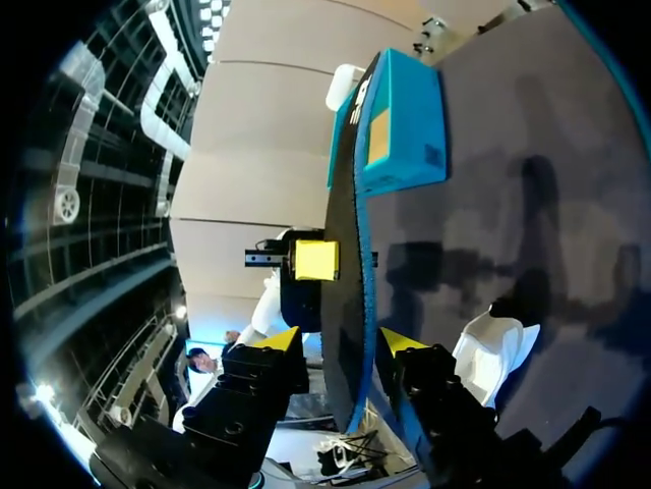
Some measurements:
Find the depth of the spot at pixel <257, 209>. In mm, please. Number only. 1523
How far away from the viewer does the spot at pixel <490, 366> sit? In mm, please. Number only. 213
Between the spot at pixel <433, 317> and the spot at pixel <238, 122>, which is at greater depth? spot at pixel <238, 122>
